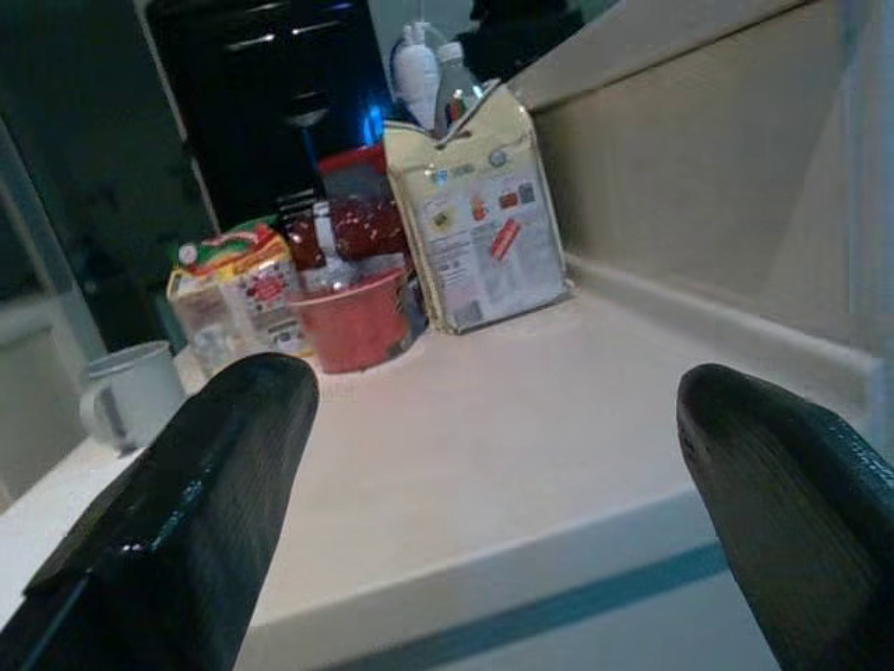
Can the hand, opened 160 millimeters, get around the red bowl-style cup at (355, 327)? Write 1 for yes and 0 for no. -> 1
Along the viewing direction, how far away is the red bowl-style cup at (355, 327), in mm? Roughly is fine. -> The red bowl-style cup at (355, 327) sits about 547 millimeters away.
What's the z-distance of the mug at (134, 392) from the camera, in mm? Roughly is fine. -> The mug at (134, 392) sits about 505 millimeters away.
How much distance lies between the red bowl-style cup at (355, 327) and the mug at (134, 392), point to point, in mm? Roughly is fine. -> About 202 millimeters apart.
